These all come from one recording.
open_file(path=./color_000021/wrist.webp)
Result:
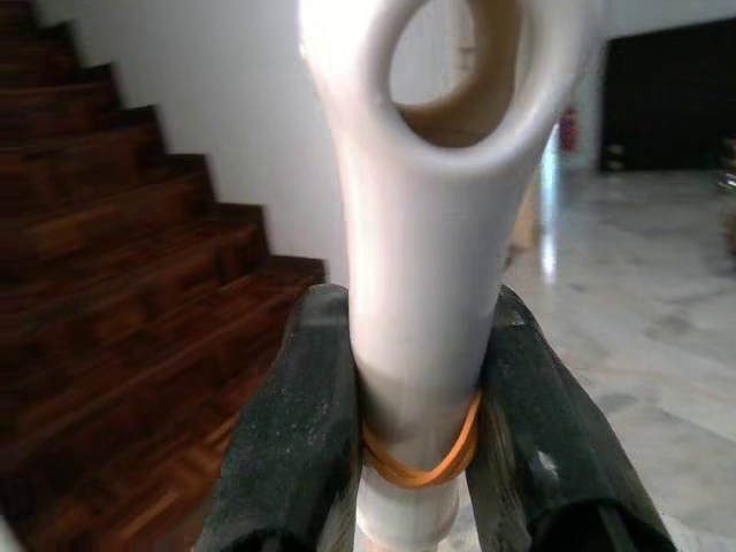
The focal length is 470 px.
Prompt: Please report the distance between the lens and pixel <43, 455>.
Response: Roughly 868 mm from the viewpoint.

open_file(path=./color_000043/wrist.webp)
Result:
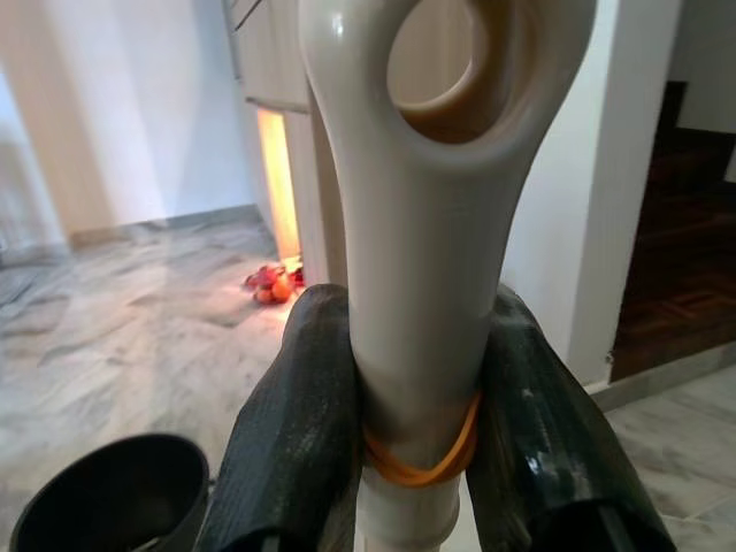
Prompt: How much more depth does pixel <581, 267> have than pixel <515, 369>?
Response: 924 mm behind.

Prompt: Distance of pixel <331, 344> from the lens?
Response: Looks like 66 mm.

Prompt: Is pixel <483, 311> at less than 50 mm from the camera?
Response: No

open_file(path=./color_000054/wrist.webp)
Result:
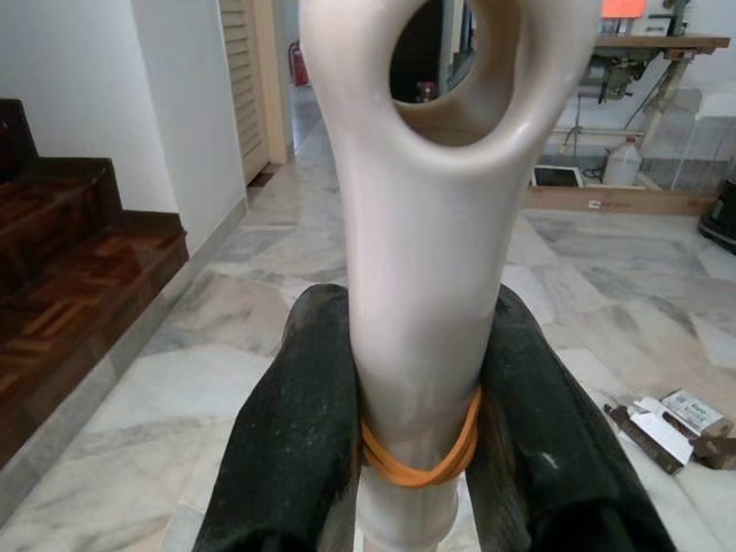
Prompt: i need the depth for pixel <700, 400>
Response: Looks like 1124 mm.

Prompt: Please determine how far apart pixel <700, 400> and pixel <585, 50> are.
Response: ~1335 mm

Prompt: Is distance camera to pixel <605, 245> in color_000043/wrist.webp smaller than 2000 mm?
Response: Yes

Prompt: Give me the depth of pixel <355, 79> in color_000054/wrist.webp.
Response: It's 75 mm away.

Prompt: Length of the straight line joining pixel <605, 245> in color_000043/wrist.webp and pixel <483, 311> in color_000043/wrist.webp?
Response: 1045 mm or so.

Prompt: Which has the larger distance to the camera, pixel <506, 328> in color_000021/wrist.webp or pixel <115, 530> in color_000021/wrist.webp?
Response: Pixel <115, 530> in color_000021/wrist.webp, by depth.

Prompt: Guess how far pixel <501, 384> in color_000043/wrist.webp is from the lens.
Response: It's 64 mm away.

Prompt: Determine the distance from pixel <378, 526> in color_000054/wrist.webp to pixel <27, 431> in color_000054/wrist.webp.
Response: 1075 mm or so.

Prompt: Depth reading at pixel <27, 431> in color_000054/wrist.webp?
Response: Roughly 901 mm from the viewpoint.

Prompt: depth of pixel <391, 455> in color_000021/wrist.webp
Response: Looks like 75 mm.

